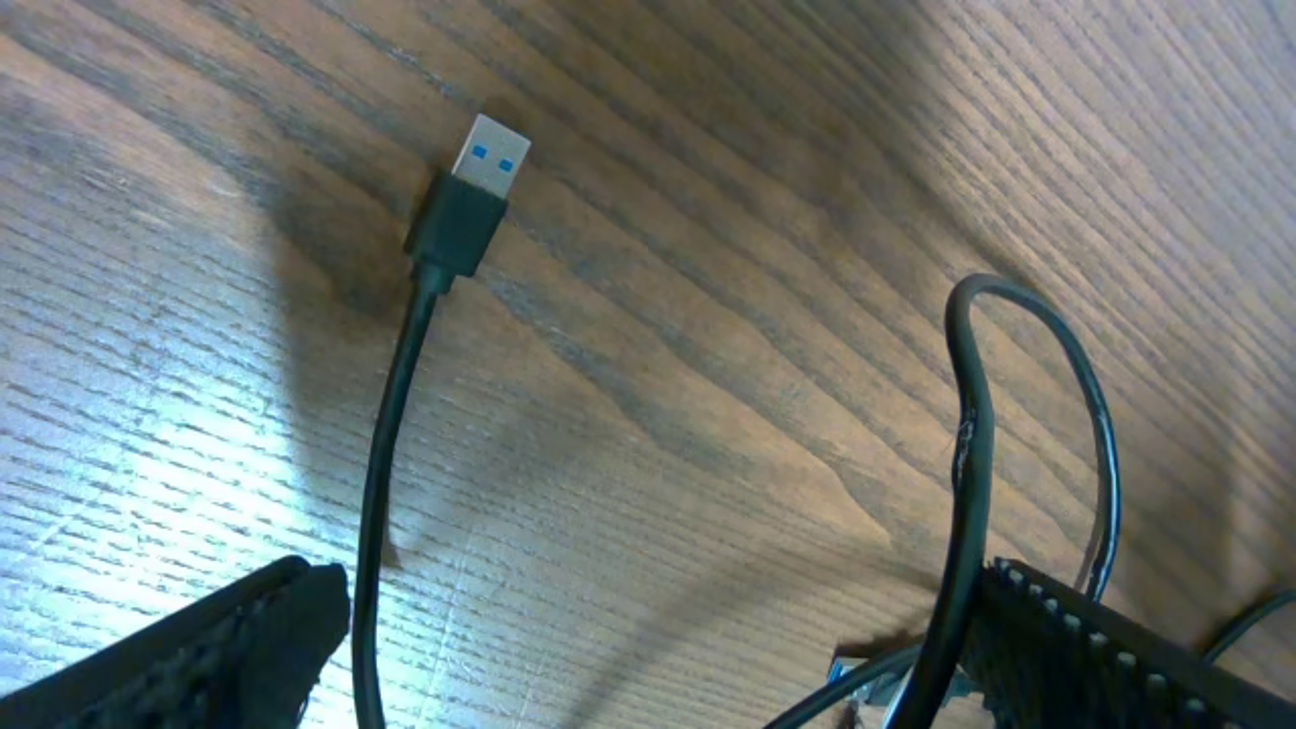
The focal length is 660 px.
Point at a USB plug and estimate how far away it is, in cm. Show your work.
Position in the image: (452, 231)
Edges: (430, 275), (504, 127)
Span in pixels = √((504 − 430)² + (275 − 127)²) = 165 px
Actual span ≈ 3.4 cm
Depth = focal length × actual span / span in pixels = 660 × 3.4 / 165 = 13.6 cm
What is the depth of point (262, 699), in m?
0.082
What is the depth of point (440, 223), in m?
0.127
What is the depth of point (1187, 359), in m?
0.219
